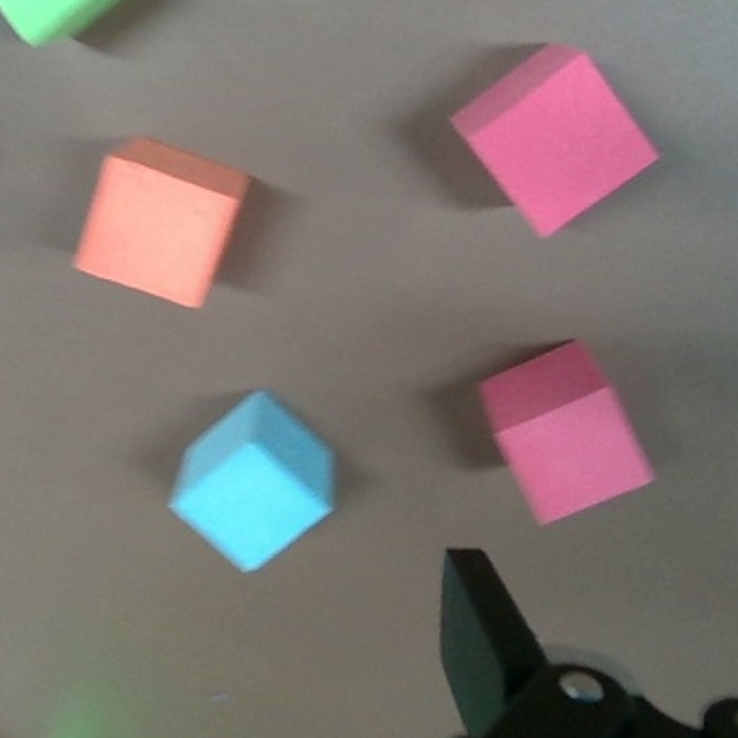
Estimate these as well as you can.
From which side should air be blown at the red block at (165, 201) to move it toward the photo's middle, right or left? left
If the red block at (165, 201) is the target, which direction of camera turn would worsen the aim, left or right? right
